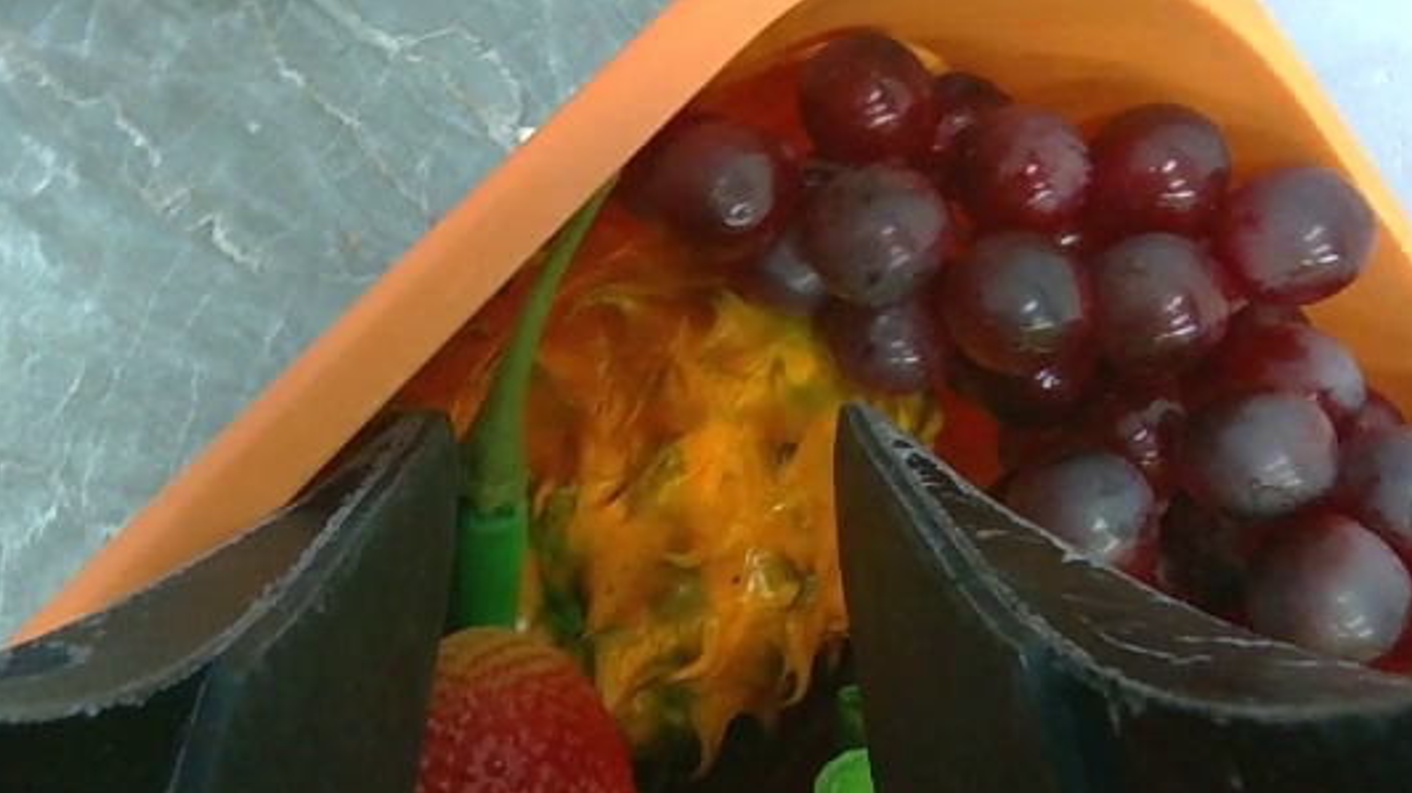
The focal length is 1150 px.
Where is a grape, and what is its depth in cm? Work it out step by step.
Location: (1105, 322)
Opposite edges: (1138, 234), (1172, 368)
Span in pixels = sqrt((1172 - 1138)^2 + (368 - 234)^2) = 138 px
Actual span ≈ 2.0 cm
Distance from the camera = focal length * actual span / span in pixels = 1150 * 2.0 / 138 = 16.7 cm
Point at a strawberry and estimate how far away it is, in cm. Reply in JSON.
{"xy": [505, 789], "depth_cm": 12.6}
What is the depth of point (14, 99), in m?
0.25
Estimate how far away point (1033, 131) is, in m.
0.17
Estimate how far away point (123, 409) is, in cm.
25.5
